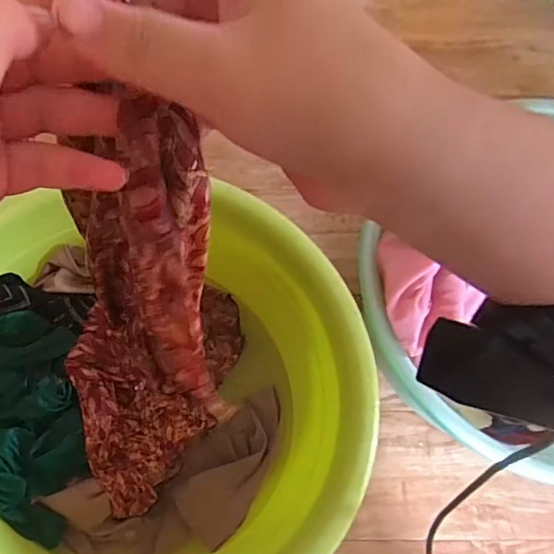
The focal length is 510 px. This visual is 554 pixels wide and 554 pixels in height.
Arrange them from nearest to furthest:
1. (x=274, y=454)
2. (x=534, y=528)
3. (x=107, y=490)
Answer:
(x=107, y=490), (x=274, y=454), (x=534, y=528)

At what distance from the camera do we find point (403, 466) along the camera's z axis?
24.45 inches

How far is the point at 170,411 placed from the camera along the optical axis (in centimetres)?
51.0

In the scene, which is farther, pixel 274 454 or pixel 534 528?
pixel 534 528

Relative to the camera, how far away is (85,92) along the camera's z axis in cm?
19.6

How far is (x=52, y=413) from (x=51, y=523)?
0.114 m

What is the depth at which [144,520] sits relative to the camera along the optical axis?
18.46 inches

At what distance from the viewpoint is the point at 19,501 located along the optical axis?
0.427 metres

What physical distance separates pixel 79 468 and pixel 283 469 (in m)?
0.207

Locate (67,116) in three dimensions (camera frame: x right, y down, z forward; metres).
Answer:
(-0.082, -0.060, 0.196)

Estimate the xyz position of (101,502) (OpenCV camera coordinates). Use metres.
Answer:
(-0.176, 0.227, 0.455)

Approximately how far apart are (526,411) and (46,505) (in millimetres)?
430

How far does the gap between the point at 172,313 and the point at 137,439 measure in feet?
0.946

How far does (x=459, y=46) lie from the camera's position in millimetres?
880

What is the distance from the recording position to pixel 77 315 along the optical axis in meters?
0.505

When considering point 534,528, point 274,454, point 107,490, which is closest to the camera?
point 107,490

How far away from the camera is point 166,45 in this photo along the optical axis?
0.516ft

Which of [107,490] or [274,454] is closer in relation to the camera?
[107,490]

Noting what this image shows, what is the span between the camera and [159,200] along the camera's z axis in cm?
21.0

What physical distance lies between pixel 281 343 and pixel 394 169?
1.343ft

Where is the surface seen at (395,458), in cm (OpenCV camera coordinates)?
(13.6, 22.3, 62.3)

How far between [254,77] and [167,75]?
0.083ft
